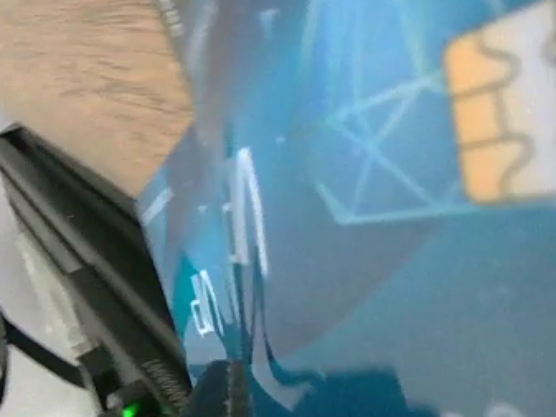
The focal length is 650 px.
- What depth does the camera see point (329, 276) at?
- 7.2 cm from the camera.
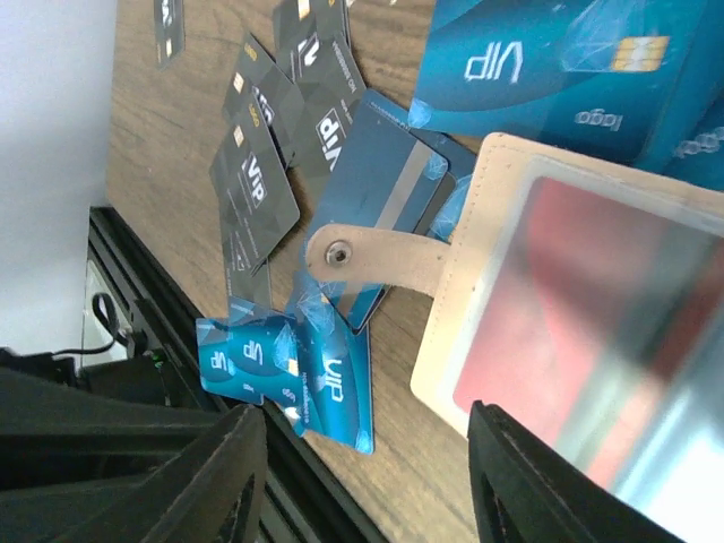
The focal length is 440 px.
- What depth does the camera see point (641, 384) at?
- 11.3 cm from the camera.
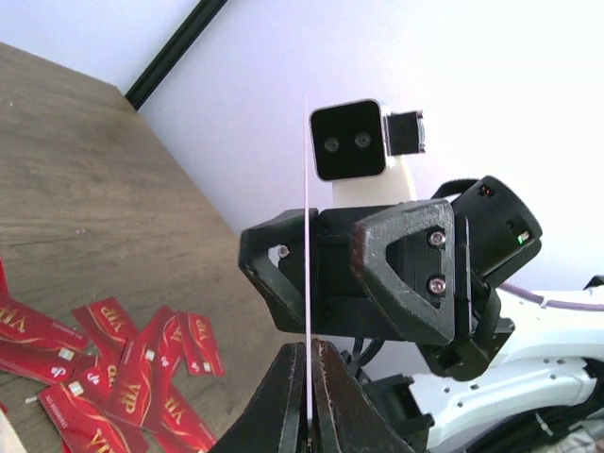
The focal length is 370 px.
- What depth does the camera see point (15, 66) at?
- 56.0 cm from the camera.
